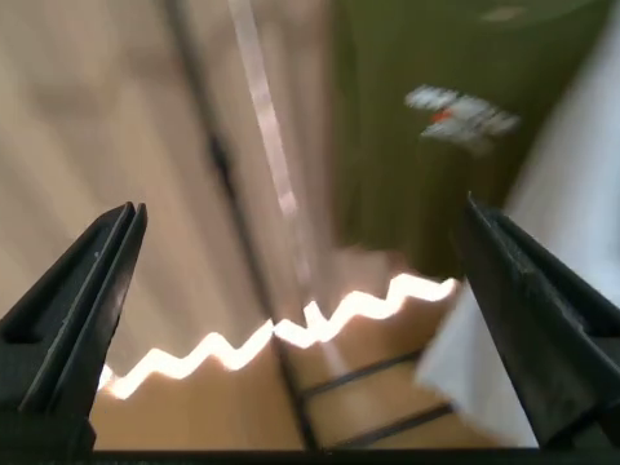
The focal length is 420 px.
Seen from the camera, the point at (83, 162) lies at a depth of 727 millimetres.
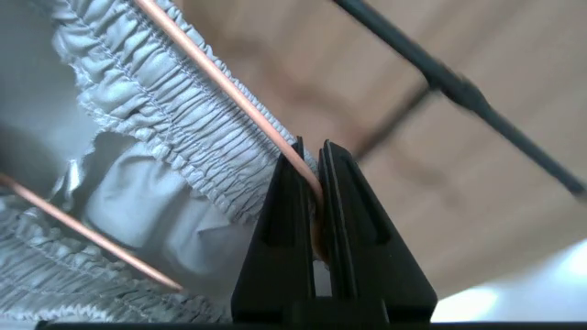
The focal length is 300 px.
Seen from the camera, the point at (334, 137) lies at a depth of 760 millimetres.
